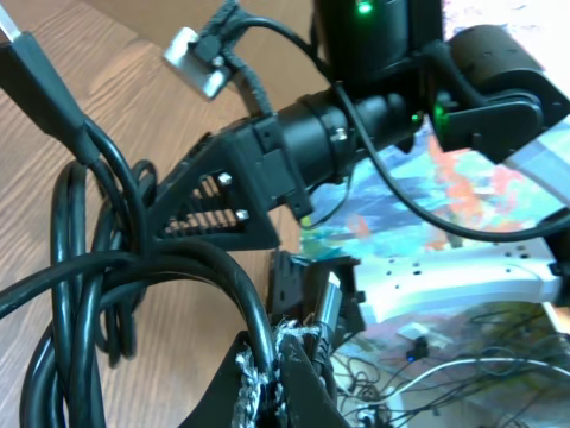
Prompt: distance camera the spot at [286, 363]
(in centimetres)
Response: About 7.6 cm from the camera.

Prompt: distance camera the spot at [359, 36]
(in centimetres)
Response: About 22.3 cm from the camera.

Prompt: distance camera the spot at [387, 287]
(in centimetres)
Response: About 41.9 cm from the camera.

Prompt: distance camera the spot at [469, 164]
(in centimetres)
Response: About 101.5 cm from the camera.

